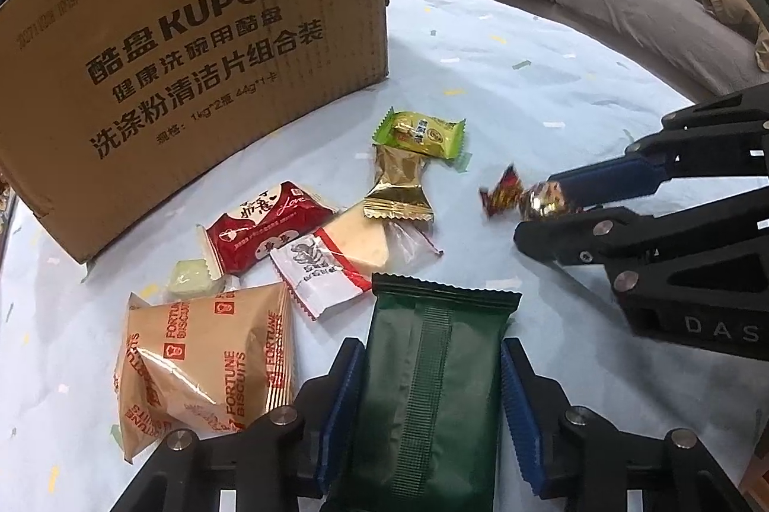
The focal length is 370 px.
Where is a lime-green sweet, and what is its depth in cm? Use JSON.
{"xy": [423, 131], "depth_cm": 17.7}
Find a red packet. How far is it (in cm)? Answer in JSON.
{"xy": [269, 226], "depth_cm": 13.9}
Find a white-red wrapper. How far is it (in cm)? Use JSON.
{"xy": [328, 268], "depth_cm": 13.6}
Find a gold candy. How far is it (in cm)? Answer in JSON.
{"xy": [399, 185], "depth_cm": 15.1}
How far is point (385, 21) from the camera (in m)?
0.189
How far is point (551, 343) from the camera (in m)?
0.128
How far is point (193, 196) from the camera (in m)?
0.166
